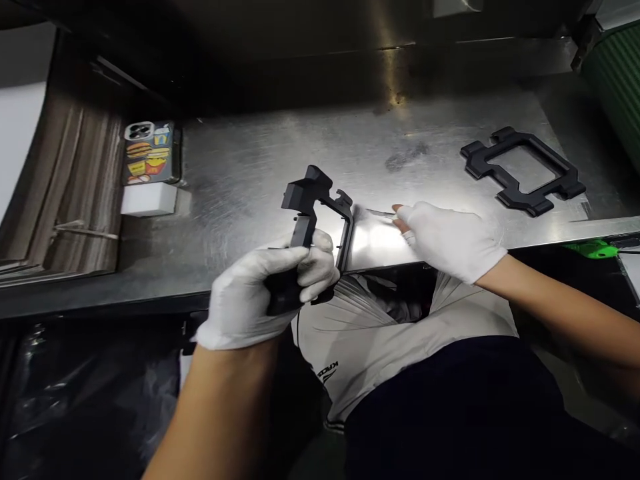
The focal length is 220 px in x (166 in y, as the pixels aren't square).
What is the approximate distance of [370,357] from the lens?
0.40 metres

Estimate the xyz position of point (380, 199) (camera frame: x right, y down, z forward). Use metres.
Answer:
(0.087, -0.083, 0.336)

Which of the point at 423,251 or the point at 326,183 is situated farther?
the point at 326,183

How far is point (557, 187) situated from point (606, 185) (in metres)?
0.10

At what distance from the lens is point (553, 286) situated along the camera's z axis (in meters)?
0.15

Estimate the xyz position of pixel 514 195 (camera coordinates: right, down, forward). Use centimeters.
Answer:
(26.4, -8.7, 23.5)

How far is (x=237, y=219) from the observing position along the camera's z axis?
0.43 metres

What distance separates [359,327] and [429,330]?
0.14 metres

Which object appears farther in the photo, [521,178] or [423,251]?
[521,178]

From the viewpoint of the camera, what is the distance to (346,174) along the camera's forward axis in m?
0.38

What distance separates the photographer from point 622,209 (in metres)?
0.17

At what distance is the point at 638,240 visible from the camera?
21.1 cm

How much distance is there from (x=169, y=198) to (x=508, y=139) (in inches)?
21.84

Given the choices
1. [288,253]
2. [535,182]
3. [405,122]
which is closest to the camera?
[288,253]

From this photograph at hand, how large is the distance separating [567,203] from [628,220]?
9.6cm

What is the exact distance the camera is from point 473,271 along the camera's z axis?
178 millimetres

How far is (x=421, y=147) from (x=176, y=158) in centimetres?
40.9

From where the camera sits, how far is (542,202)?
21.6 centimetres

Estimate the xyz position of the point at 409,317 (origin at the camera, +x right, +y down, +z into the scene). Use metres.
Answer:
(0.248, 0.312, 0.621)

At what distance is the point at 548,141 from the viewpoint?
242 millimetres

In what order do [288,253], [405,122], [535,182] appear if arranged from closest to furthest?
[288,253] < [535,182] < [405,122]

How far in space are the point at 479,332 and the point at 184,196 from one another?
60.3 cm
